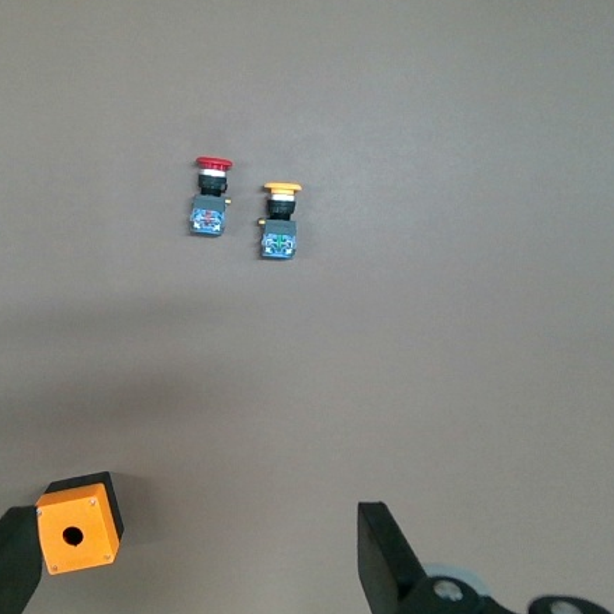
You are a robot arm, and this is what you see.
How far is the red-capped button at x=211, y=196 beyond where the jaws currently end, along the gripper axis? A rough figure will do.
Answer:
Approx. 41 centimetres.
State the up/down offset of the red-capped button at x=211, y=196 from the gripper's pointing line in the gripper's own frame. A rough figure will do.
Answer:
Jog 14 centimetres up.
